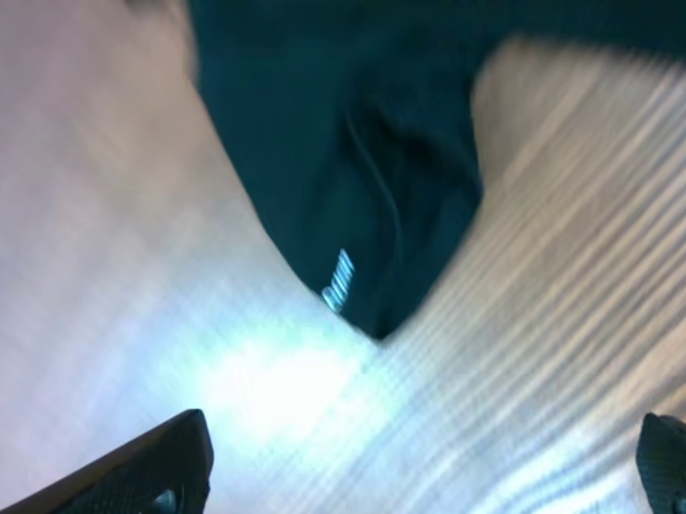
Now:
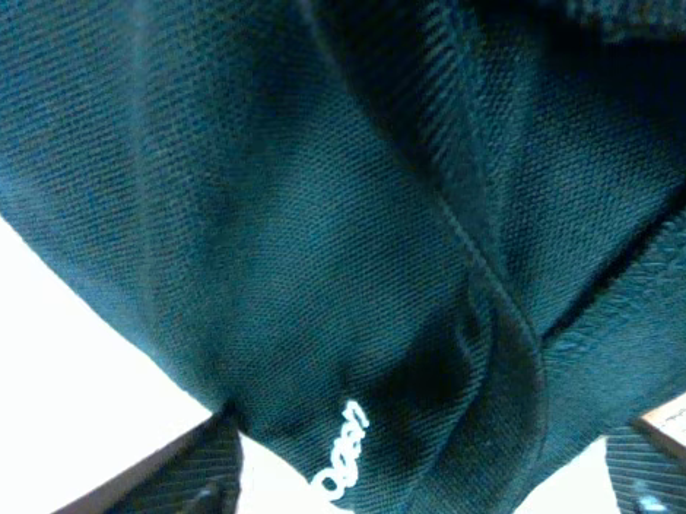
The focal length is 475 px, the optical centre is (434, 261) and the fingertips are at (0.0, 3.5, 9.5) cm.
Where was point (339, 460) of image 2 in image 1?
[334, 283]
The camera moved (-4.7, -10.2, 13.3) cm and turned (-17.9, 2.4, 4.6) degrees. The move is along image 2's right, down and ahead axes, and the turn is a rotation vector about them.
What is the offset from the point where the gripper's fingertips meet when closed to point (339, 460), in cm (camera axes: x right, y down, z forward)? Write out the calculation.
Same point in image 1: (334, 283)
Lens distortion: small
With the camera's turn undone = (334, 283) rotated by (17.9, -2.4, -4.6) degrees = (305, 140)
Disparity in y = 140 - 460 = -320 px
Pixels from centre = 140 - 261 = -121 px
Depth = (focal length * move down - pixels from centre * move ahead) / disparity = (475 * (-10.2) - (-121) * 13.3) / (-320) = (-4845 - (-1609.3)) / (-320) = -3235.7 / (-320) = 10.1 cm
Right of the camera = (x - centre x) * depth / focal length = (339 - 434) * 10.1 / 475 = -2.0 cm
Down from the camera = (y - centre y) * depth / focal length = (460 - 261) * 10.1 / 475 = 4.2 cm
Offset = (right, down, depth) - fingertips = (-2.0, 4.2, 10.1) - (0.0, 3.5, 9.5) = (-2.0, 0.7, 0.6) cm
Would closing now pinch that exact spot? maybe
